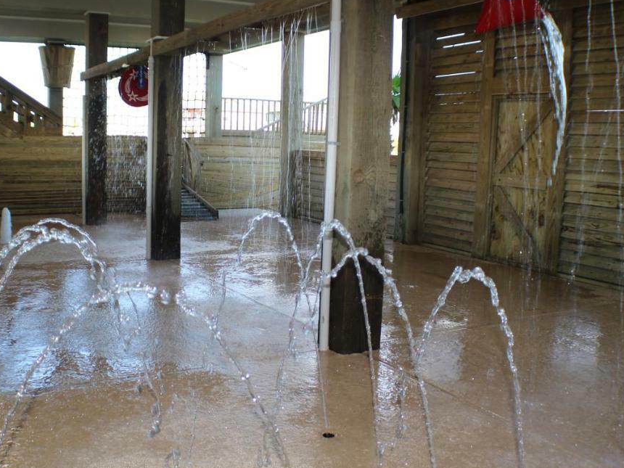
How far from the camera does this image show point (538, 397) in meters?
4.38

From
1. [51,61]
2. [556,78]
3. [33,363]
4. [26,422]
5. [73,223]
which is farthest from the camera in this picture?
[51,61]

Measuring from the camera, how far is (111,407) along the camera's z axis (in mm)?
3962

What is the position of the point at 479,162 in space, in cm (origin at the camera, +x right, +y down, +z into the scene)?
(209, -90, 920)

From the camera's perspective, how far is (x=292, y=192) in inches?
552

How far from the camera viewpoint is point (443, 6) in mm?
9285

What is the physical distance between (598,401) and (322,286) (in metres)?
1.91

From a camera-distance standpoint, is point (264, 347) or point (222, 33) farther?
point (222, 33)

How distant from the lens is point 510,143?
8.74 metres

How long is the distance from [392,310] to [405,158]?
14.6 feet

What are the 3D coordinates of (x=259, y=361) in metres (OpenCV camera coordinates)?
(-0.36, 0.86, 4.85)

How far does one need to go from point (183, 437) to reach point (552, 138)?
6020mm

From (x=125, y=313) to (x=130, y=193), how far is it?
28.8 ft

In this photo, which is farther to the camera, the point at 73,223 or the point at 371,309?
the point at 73,223

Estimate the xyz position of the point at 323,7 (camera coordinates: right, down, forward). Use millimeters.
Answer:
(103, -2012, 6465)

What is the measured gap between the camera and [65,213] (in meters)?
13.6

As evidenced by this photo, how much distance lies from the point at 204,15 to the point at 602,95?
813 cm

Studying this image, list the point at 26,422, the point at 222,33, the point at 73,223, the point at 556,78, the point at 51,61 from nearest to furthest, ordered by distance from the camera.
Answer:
the point at 26,422 → the point at 222,33 → the point at 556,78 → the point at 73,223 → the point at 51,61

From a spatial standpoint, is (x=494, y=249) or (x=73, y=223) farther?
(x=73, y=223)

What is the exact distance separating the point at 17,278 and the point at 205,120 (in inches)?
395

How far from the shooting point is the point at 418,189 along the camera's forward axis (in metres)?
10.4

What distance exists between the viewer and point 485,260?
9.22 metres

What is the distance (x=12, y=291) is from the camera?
265 inches
